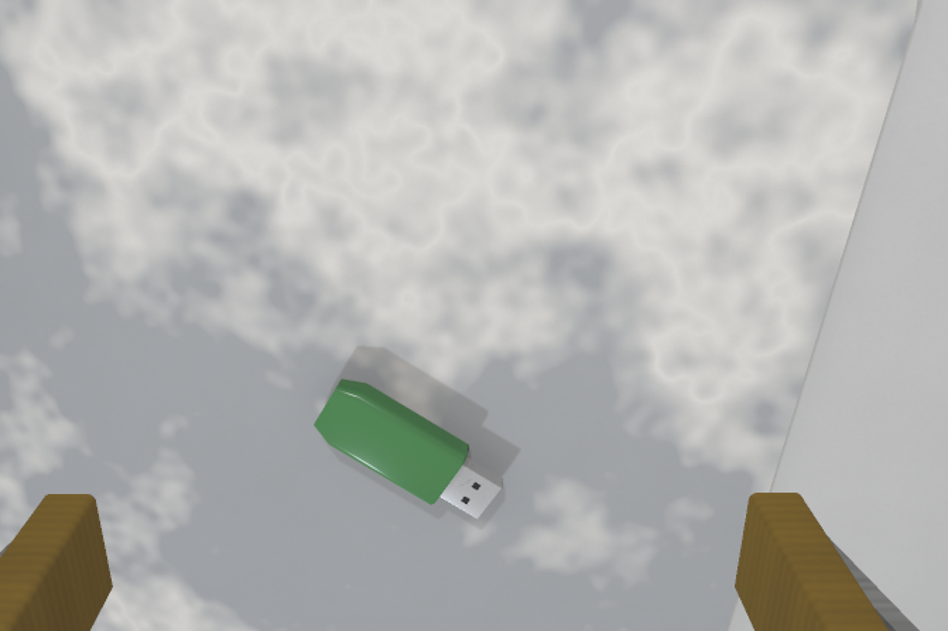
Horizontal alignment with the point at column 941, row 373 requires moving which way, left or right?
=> Right.
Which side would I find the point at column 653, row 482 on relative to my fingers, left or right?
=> Right.
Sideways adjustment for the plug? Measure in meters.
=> 0.007 m left.
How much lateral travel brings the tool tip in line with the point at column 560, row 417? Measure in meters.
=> 0.032 m right.
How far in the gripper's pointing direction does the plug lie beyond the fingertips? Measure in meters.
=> 0.100 m.
